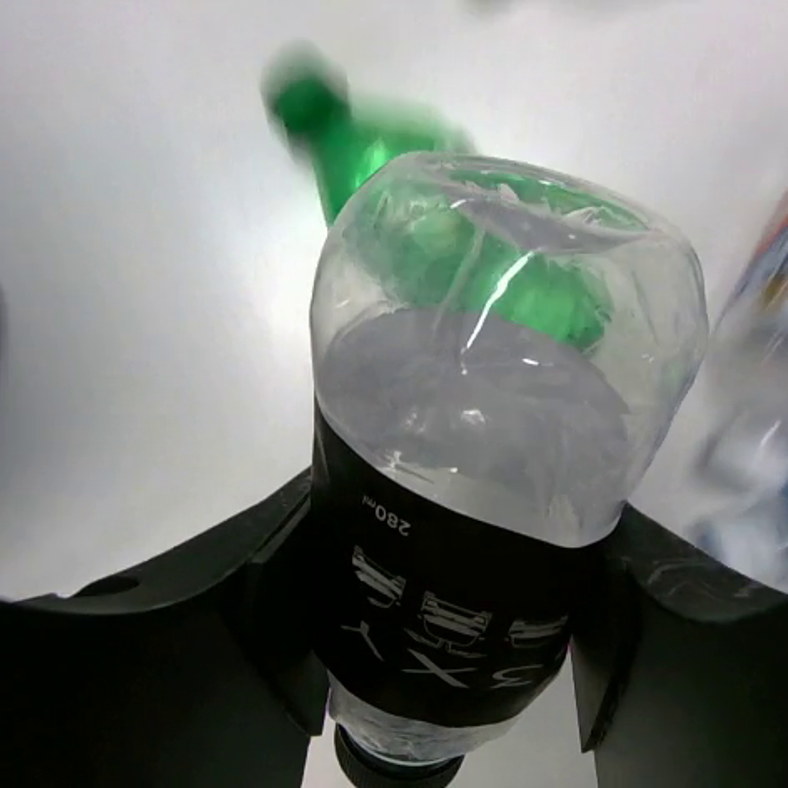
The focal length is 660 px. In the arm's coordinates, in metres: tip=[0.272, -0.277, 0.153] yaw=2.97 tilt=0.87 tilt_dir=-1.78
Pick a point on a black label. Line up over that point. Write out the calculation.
Black label: pixel (448, 611)
Spot straight below the gripper: (457, 467)
Gap right in the picture ≈ -0.001 m
Gap up in the picture ≈ -0.012 m
Picture right, in the arm's axes = (cos(yaw), sin(yaw)) = (cos(2.97), sin(2.97)) = (-0.985, 0.171)
Picture up, in the arm's axes = (-sin(yaw), cos(yaw)) = (-0.171, -0.985)
Move = gap right · picture right + gap up · picture up = -0.001 · (-0.985, 0.171) + (-0.012) · (-0.171, -0.985) = (0.003, 0.012) m
New position = tip + move = (0.272, -0.277) + (0.003, 0.012) = (0.275, -0.265) m
Distance to move = √(0.003² + 0.012²) = 0.012 m
Lined up to begin with (within 0.02 m)? 0.012 < 0.02, so yes
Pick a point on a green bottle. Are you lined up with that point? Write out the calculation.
Green bottle: pixel (351, 137)
Spot straight below the gripper: (457, 467)
Gap right in the picture ≈ -0.041 m
Gap up in the picture ≈ 0.112 m
Picture right, in the arm's axes = (cos(yaw), sin(yaw)) = (cos(2.97), sin(2.97)) = (-0.985, 0.171)
Picture up, in the arm's axes = (-sin(yaw), cos(yaw)) = (-0.171, -0.985)
Move = gap right · picture right + gap up · picture up = -0.041 · (-0.985, 0.171) + 0.112 · (-0.171, -0.985) = (0.021, -0.117) m
New position = tip + move = (0.272, -0.277) + (0.021, -0.117) = (0.293, -0.394) m
Distance to move = √(0.021² + (-0.117)²) = 0.119 m
Lined up (within 0.02 m)? 0.119 ≥ 0.02, so no
